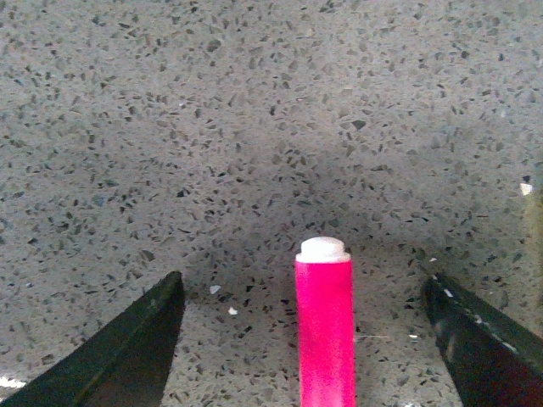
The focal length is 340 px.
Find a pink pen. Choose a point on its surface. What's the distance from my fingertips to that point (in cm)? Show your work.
Where the fingertips would meet: pixel (298, 283), depth ~ 10.0 cm
Pink pen: pixel (323, 262), depth ~ 8.9 cm
Ahead = object depth - fingertip depth = 8.9 - 10.0 = -1.1 cm
Right of the fingertips ~ 0.6 cm
Down from the fingertips ~ -0.8 cm
Straight-line distance = sqrt(ahead**2 + right**2 + down**2) = sqrt((-1.1)**2 + 0.6**2 + (-0.8)**2) = 1.5 cm
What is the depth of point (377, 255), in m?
0.101
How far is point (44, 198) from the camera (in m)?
0.108
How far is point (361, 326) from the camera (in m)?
0.101
